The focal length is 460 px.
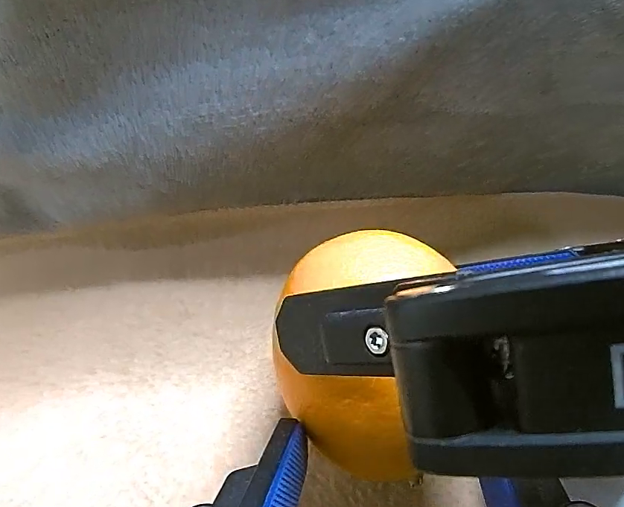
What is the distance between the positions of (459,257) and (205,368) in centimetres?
14.9

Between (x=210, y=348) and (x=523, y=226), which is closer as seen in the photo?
(x=210, y=348)

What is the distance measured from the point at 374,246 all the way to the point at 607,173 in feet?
0.835

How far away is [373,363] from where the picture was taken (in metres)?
0.091

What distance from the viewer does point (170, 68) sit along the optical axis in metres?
0.177

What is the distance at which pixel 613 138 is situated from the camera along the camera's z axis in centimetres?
24.7

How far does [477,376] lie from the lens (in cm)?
5.6

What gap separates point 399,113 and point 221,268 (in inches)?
4.57

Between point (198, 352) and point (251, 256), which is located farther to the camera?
point (251, 256)

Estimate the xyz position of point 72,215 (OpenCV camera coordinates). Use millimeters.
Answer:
(-134, -24, 232)

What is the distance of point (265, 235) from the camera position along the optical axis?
0.811 ft

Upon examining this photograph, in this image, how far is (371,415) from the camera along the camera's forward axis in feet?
0.354

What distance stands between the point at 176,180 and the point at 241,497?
0.548 feet

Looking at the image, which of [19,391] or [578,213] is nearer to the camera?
[19,391]

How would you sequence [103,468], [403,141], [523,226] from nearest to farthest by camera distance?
[103,468], [403,141], [523,226]

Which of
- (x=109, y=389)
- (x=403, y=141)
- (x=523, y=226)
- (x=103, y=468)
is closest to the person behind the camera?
(x=103, y=468)

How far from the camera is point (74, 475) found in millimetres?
165

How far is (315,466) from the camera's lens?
0.592 feet

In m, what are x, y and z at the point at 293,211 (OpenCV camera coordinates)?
(-0.011, -0.023, 0.257)

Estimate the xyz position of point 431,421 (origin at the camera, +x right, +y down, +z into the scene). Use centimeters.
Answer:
(1.6, 2.3, 5.8)

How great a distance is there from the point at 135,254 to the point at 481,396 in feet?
0.695

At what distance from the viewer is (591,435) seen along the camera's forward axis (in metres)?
0.044

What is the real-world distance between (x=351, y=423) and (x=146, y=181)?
16.1 cm
